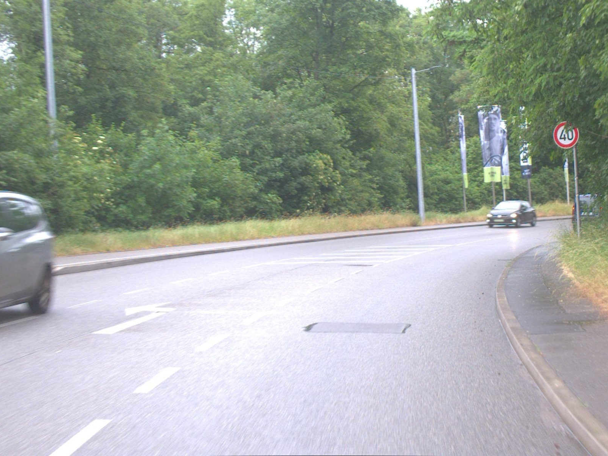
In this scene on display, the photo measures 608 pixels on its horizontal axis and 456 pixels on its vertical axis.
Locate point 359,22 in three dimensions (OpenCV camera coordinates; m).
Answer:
(3.30, -12.17, 77.43)

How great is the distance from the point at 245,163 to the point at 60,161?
1991 centimetres

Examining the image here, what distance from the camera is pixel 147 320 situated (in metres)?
16.9

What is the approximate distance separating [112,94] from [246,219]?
855 centimetres

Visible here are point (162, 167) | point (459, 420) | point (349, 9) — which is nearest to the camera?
point (459, 420)

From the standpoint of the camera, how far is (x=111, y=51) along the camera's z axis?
197ft

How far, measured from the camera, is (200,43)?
76598mm

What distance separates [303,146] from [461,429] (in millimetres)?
56341

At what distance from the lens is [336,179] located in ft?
220

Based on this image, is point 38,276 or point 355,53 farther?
point 355,53

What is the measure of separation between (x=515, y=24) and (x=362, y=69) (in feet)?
162

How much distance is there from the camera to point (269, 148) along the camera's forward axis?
210ft

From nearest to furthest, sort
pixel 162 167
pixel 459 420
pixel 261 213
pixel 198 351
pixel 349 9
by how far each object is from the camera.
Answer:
pixel 459 420
pixel 198 351
pixel 162 167
pixel 261 213
pixel 349 9

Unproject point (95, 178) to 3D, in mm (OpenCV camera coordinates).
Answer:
(-6902, -1615, 43069)

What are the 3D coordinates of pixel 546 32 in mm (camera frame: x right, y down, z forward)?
(4658, -3746, 24989)

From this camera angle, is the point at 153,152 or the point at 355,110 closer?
the point at 153,152

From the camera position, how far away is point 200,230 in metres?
48.2

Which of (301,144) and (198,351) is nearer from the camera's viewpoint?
(198,351)

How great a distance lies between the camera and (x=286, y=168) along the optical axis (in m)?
64.9

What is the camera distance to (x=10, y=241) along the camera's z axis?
16.1m

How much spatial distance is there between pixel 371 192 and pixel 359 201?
5.97 feet

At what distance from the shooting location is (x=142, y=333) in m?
15.2

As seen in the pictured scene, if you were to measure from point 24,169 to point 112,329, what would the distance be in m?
22.6
